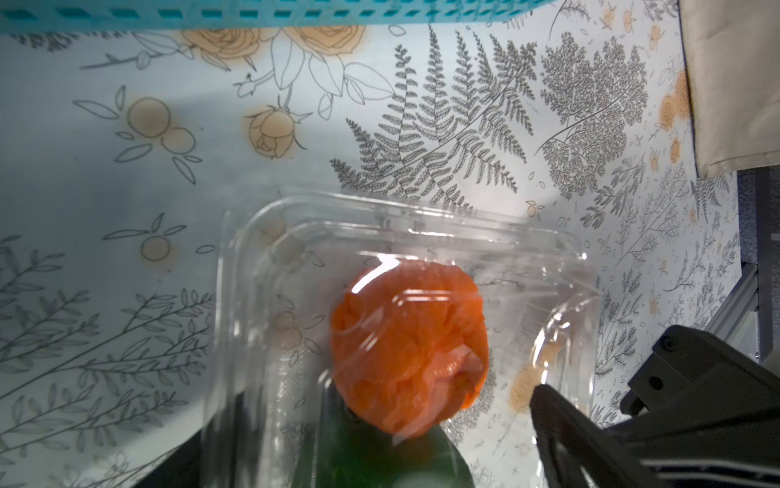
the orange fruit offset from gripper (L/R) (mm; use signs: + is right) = 12
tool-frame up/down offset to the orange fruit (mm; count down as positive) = -3
